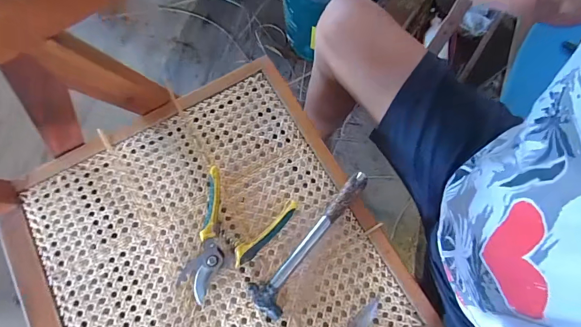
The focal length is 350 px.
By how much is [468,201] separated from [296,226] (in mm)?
238

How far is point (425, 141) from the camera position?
0.55 m

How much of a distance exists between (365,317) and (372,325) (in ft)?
0.04

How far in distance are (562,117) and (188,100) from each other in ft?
1.62

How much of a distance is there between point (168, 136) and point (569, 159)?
1.639ft

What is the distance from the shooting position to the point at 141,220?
1.694 feet

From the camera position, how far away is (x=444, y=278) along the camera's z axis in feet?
1.57

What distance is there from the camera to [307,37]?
1.04 m

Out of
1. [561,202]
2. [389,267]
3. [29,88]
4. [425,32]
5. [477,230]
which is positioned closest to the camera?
[561,202]

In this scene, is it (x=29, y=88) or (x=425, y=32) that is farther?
(x=425, y=32)

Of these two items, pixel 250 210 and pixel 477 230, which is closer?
pixel 477 230

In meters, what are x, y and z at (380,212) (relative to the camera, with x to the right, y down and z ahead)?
(0.241, 0.131, 0.944)

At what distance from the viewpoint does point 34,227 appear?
0.51m

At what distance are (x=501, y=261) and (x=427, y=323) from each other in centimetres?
23.1

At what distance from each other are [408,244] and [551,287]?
74.0cm

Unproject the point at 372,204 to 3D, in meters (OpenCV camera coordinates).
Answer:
(0.222, 0.111, 0.961)

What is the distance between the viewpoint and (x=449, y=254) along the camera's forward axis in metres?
0.40

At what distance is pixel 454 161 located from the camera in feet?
1.81

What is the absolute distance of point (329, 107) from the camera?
0.70 metres

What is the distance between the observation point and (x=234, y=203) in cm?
52.7

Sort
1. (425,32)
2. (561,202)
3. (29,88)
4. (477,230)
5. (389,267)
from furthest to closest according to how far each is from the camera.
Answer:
1. (425,32)
2. (389,267)
3. (29,88)
4. (477,230)
5. (561,202)

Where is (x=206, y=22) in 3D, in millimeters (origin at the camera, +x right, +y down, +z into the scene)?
(-281, -474, 1185)
